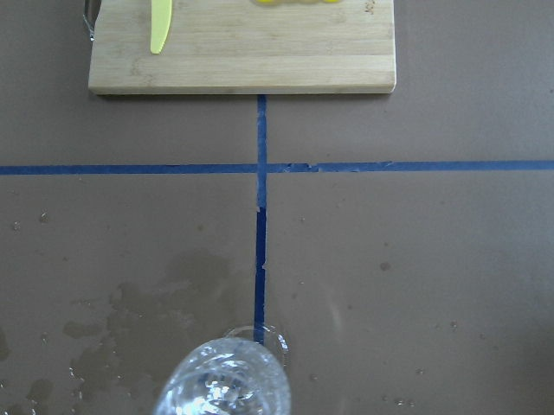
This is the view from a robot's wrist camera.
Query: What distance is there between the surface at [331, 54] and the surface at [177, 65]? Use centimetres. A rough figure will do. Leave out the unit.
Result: 17
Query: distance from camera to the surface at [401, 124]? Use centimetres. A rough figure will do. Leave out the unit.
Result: 43
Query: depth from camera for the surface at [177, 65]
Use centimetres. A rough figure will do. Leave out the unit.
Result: 43
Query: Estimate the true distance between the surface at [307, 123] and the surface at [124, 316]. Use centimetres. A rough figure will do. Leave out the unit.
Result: 28
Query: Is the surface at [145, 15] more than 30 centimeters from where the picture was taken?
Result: yes
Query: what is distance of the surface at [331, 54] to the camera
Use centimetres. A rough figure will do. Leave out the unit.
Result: 43
